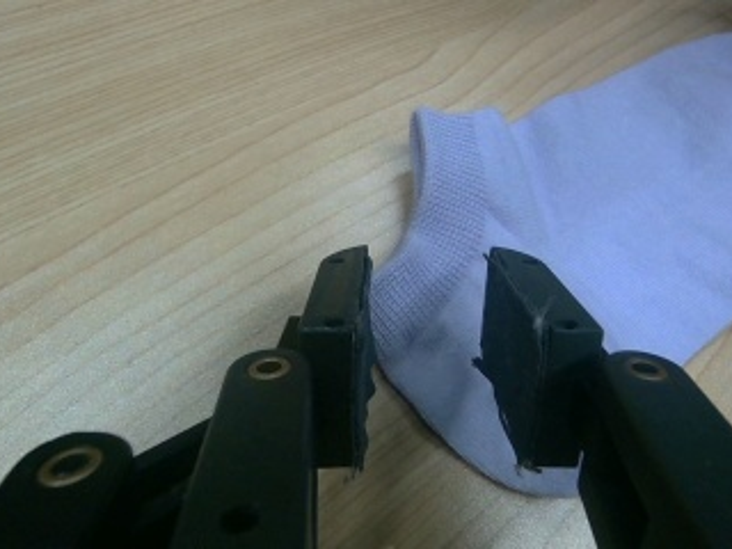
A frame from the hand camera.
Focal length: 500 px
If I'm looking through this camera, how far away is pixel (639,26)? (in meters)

Looks like 0.18 meters.

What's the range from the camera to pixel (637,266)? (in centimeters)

It's about 13 centimeters away.

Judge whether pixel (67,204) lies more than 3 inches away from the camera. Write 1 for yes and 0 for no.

1

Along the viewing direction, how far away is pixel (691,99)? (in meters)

The camera is 0.16 meters from pixel (691,99).

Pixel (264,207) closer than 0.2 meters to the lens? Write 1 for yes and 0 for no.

1

